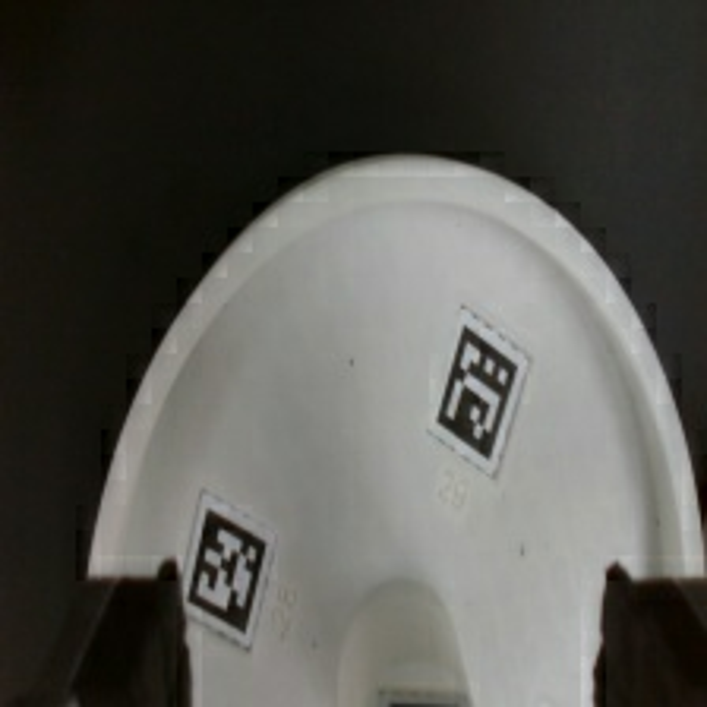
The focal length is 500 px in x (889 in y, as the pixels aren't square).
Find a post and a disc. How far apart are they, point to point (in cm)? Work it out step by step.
Post: at (405, 648), depth: about 15.9 cm
Disc: at (380, 380), depth: about 15.9 cm
Offset across the image: about 4.9 cm
Depth offset = 15.9 - 15.9 = 0.0 cm
Straight-line distance = sqrt(offset across the image^2 + depth offset^2) = sqrt(4.9^2 + 0.0^2) = 4.9 cm
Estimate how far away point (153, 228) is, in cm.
14.9
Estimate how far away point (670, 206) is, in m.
0.16
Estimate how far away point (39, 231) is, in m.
0.15
